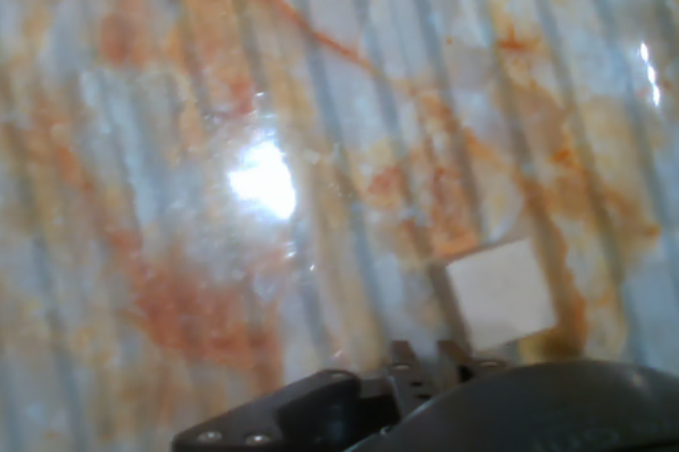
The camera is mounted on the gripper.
Does the small block fit in 10 centimetres of space side to side?
yes
Report the depth value at the small block.
38.5 centimetres
